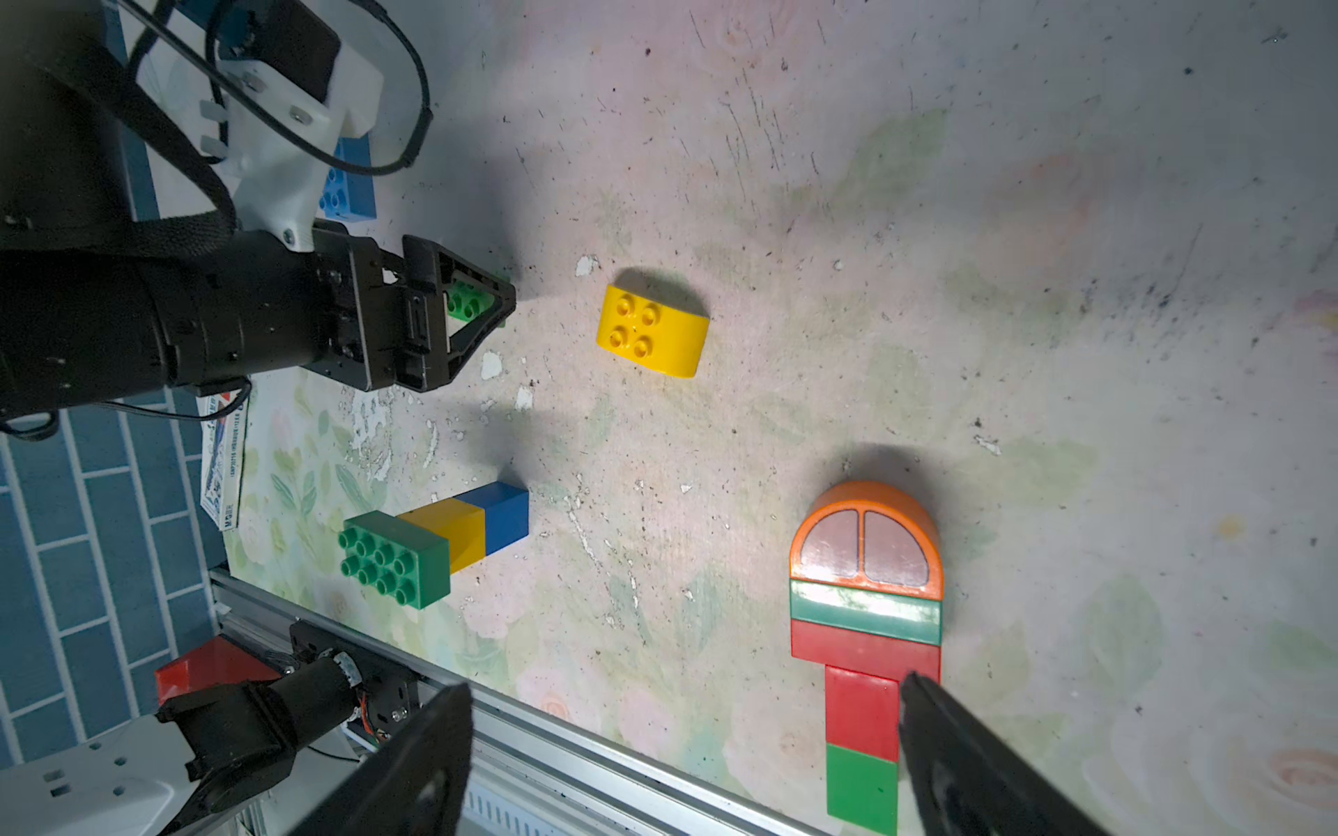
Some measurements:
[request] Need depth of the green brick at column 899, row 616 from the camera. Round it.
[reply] 0.20 m
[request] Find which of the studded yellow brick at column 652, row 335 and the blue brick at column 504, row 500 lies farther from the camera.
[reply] the blue brick
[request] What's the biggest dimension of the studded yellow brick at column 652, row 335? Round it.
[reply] 0.06 m
